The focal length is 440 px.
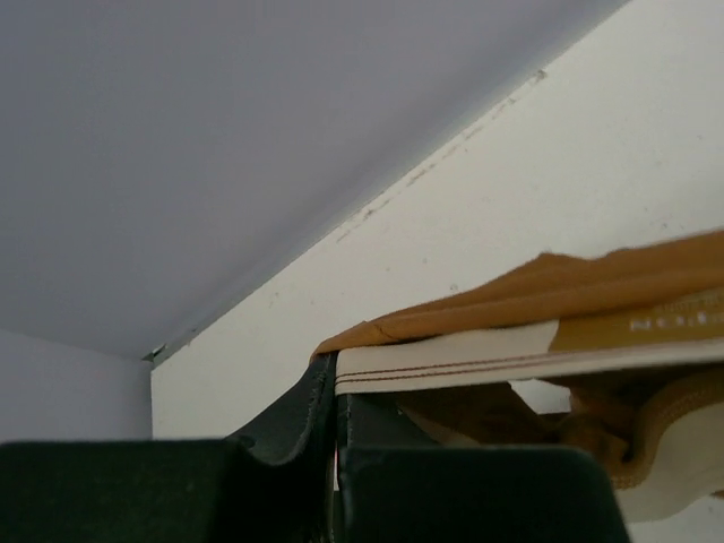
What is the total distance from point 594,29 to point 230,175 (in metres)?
0.404

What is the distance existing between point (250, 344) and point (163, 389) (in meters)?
0.177

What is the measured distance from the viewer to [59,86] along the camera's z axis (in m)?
0.364

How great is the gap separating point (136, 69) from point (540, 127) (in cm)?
37.3

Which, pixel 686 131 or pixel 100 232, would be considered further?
pixel 100 232

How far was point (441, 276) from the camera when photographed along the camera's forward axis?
1.420ft

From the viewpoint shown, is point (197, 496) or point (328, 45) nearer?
point (197, 496)

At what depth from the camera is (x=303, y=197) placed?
534mm

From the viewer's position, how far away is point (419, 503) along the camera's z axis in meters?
0.031

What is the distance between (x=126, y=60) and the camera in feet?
1.194

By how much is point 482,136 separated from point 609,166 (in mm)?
136

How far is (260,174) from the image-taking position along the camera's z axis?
19.35 inches

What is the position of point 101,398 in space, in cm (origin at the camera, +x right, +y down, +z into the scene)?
(-37.6, 17.3, 61.2)

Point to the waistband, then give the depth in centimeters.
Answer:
(453, 360), 9.8 centimeters

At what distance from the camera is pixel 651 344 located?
0.267ft

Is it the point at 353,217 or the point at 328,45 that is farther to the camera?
the point at 353,217

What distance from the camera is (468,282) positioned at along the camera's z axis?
1.359ft

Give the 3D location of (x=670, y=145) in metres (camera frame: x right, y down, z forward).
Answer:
(0.245, -0.106, 0.355)

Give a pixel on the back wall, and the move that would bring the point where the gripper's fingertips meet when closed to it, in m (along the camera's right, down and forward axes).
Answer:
(226, 136), offset (-0.136, -0.165, 0.296)
